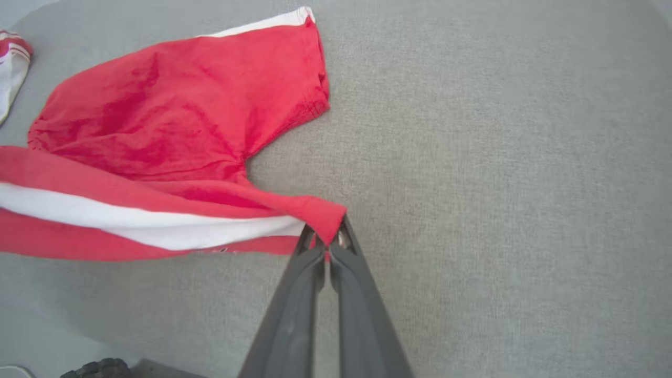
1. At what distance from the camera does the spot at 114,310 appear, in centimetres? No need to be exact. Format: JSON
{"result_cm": 22}
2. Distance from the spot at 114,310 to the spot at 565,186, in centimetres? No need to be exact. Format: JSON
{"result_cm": 40}
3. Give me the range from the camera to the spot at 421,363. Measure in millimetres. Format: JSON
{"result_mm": 182}
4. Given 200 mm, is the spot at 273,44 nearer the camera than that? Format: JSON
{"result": false}
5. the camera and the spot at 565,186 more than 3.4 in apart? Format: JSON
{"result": true}
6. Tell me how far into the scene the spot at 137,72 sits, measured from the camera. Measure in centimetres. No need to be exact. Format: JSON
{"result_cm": 26}
